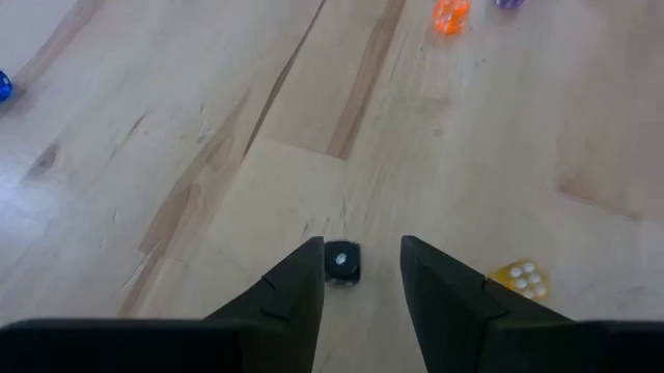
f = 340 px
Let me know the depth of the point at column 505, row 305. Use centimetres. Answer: 6
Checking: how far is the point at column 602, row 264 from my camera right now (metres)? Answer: 0.13
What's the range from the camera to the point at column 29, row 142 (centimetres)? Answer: 15
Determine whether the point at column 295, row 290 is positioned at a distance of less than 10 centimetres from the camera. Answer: yes
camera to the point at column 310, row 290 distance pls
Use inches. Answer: 3
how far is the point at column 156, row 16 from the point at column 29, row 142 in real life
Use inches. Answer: 4
